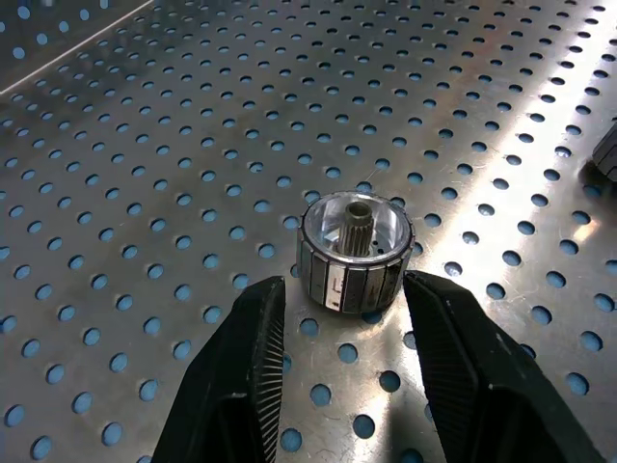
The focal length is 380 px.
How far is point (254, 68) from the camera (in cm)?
21.7
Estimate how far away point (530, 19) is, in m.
0.226
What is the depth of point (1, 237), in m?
0.158
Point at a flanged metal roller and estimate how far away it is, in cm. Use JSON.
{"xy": [357, 236], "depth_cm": 11.1}
